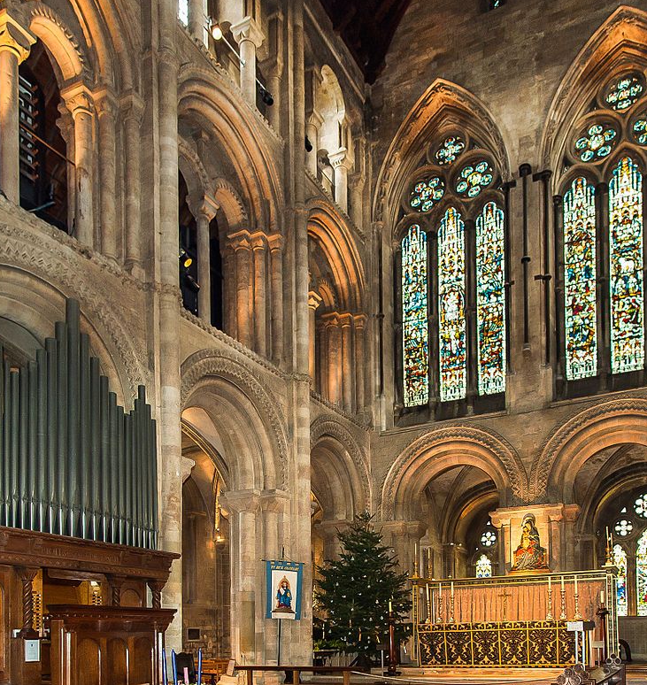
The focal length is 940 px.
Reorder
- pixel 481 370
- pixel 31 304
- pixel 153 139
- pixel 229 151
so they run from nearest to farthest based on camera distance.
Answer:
1. pixel 31 304
2. pixel 153 139
3. pixel 229 151
4. pixel 481 370

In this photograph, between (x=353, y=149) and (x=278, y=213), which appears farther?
(x=353, y=149)

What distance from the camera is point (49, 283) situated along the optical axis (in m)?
12.7

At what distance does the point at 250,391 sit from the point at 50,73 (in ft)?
29.2

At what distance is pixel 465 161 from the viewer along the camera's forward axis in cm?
2406

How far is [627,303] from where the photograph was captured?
68.7 ft

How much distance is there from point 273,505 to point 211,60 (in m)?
8.50

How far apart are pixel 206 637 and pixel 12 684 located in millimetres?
14830

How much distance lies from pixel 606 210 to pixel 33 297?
553 inches

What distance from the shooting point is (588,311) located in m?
21.3

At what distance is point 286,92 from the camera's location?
20.7 m

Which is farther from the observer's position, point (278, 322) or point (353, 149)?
point (353, 149)

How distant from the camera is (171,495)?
13.9 m

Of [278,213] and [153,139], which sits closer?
[153,139]

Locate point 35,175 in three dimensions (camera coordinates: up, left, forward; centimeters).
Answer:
(328, 565, 1860)

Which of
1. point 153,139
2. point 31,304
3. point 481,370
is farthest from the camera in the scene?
point 481,370

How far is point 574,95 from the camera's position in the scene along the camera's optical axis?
2228 cm

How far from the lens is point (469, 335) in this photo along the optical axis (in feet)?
73.7

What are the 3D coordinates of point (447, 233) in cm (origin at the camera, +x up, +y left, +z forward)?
(276, -313, 2383)

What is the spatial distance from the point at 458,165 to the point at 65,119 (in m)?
11.7

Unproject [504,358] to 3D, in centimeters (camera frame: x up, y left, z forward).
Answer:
(-38, -422, 2188)

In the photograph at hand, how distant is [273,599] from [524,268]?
963 cm

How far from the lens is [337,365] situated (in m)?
23.0
